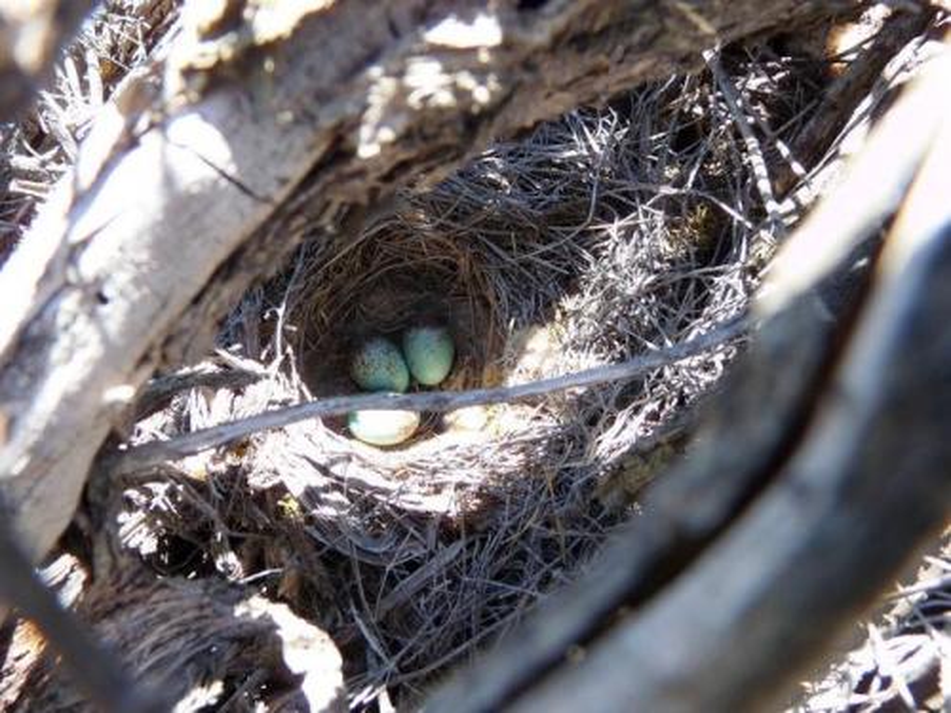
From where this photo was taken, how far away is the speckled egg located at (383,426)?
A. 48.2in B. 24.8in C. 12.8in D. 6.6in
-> B
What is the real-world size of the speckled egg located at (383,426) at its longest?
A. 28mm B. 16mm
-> A
